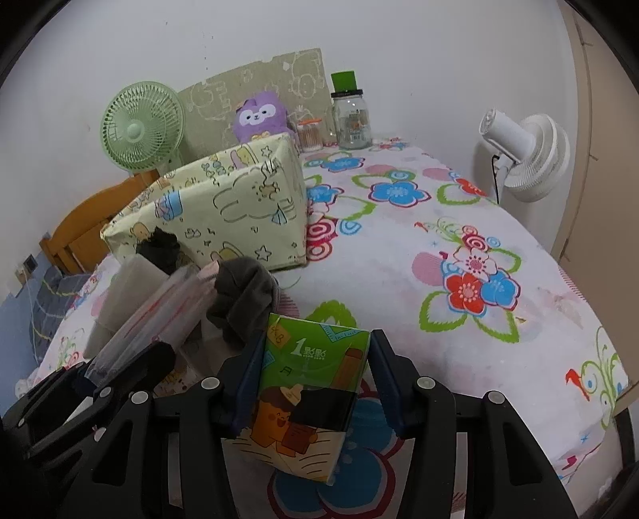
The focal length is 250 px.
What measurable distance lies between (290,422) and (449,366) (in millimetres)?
97

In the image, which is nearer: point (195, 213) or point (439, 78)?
point (195, 213)

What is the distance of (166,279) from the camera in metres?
0.14

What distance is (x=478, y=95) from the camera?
48.1 cm

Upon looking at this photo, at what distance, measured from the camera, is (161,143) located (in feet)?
1.28

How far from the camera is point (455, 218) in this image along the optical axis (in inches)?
9.14

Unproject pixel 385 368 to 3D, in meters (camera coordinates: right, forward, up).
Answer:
(0.026, 0.087, -0.036)

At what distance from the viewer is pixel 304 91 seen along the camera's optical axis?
1.689 ft

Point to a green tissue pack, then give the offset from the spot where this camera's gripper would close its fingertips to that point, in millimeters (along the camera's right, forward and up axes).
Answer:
(307, 395), offset (-5, -35, -15)

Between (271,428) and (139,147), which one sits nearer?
(271,428)

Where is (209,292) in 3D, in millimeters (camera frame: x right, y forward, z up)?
(-73, 153, -13)

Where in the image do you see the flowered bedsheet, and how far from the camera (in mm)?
(459, 248), 195 mm

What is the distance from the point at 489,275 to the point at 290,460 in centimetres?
19.1

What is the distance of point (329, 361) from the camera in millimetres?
100

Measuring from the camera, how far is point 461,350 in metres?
0.13

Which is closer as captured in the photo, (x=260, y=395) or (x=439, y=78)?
(x=260, y=395)

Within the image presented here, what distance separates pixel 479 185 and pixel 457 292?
772 millimetres

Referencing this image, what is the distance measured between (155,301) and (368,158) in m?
0.43

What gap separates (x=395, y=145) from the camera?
1.574 ft
